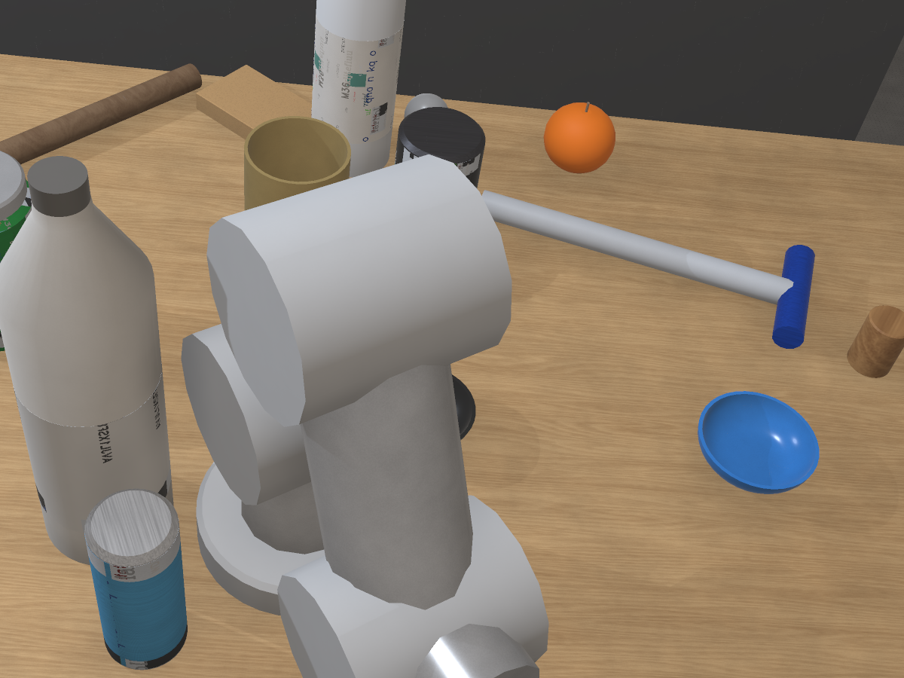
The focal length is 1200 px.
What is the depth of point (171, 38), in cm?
140.7
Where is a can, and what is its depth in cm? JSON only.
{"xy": [138, 577], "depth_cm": 68.8}
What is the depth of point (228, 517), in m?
0.82
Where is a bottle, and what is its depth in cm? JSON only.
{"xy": [82, 354], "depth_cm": 66.1}
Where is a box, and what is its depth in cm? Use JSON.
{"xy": [248, 101], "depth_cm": 114.8}
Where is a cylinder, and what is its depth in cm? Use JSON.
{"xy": [878, 342], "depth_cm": 100.1}
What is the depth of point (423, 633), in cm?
64.8
